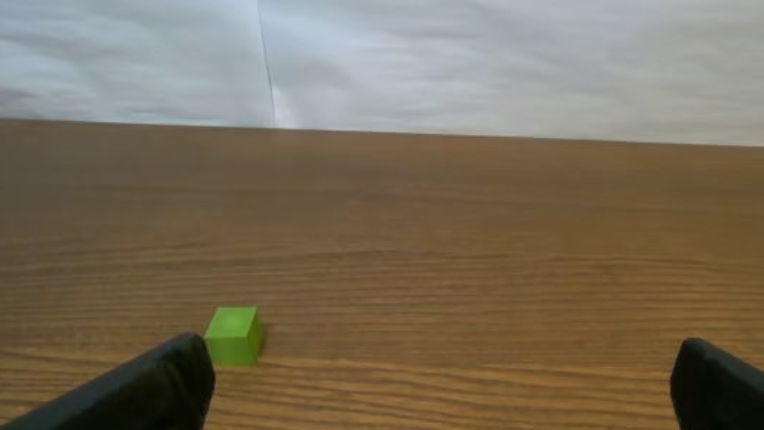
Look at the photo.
> Sideways distance, fingertips to the green cube?
133 mm to the left, approximately.
> how far ahead along the gripper direction is the green cube
153 mm ahead.
